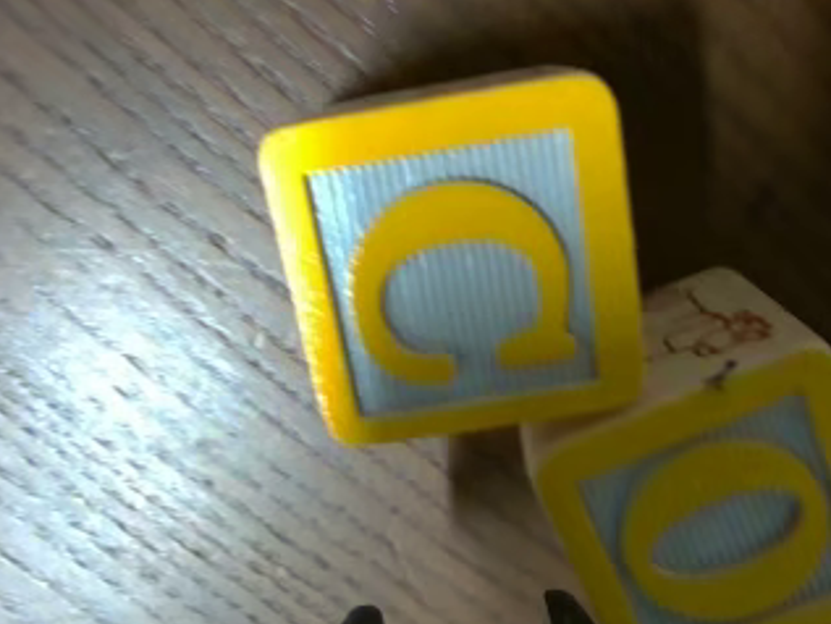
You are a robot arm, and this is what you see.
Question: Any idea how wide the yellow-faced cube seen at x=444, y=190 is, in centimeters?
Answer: About 3.0cm, judging by the image.

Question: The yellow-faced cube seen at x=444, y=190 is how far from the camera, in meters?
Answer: Estimated at 0.072m.

